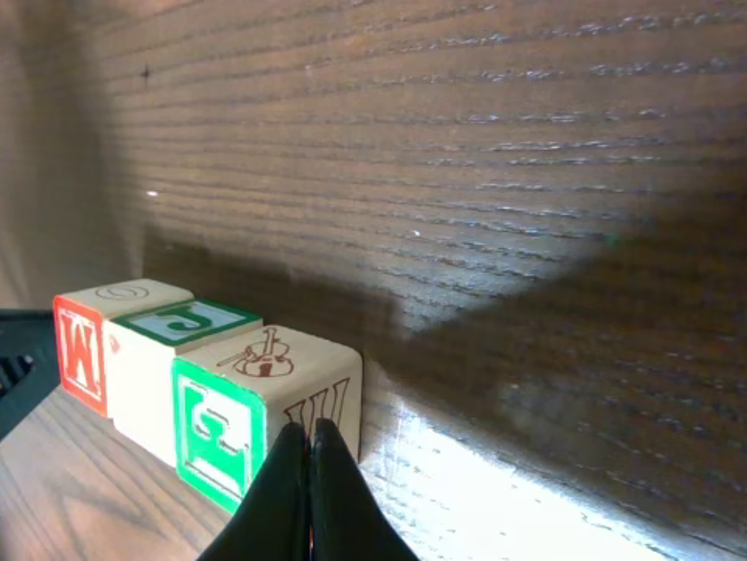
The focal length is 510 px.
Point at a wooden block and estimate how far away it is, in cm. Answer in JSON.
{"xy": [150, 335], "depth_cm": 11.4}
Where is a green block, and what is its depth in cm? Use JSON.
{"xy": [218, 407], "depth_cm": 9.8}
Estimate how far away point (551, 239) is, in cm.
8.1
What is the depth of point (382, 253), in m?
0.103
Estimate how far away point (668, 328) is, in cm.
7.2
